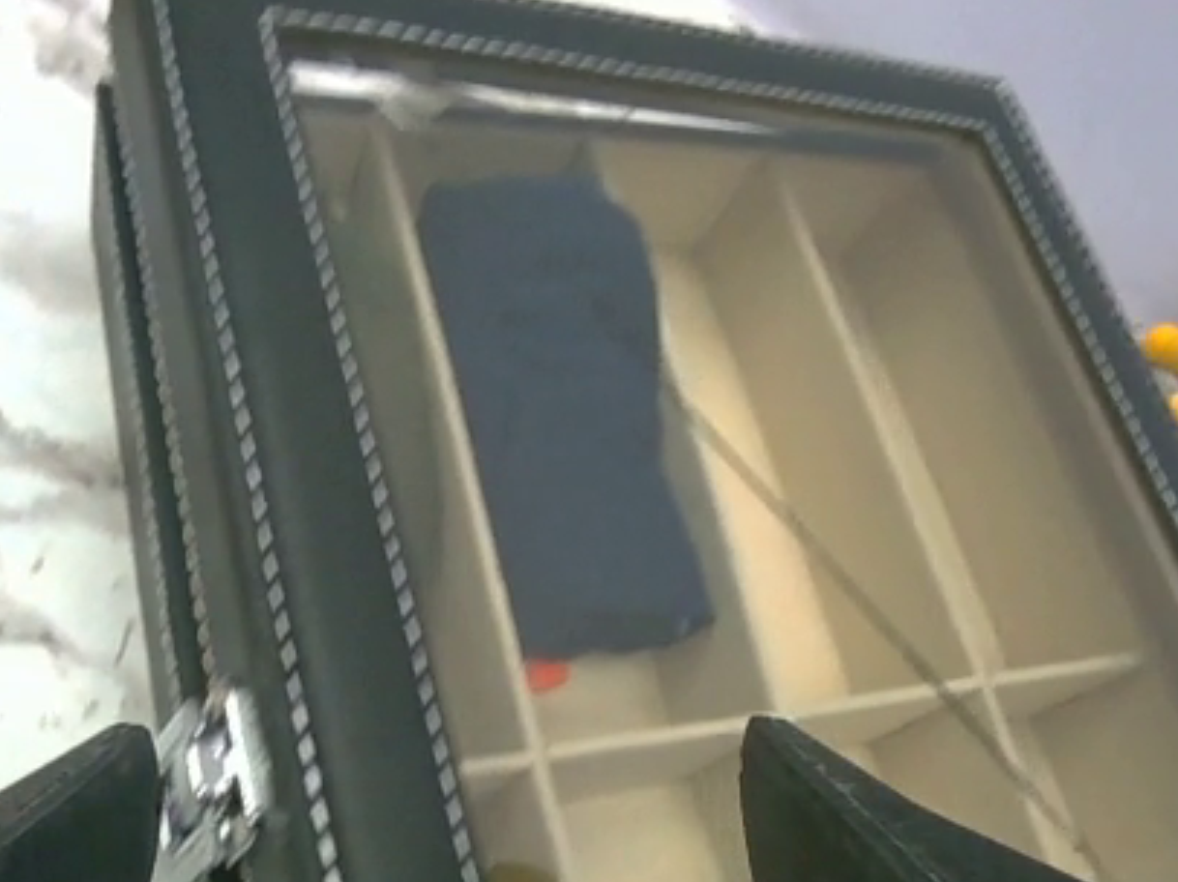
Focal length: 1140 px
Looking through the camera, the dark blue fabric roll seen at 538,268 is about 0.27 metres away.
The longest measurement of the dark blue fabric roll seen at 538,268 is around 0.12 metres.
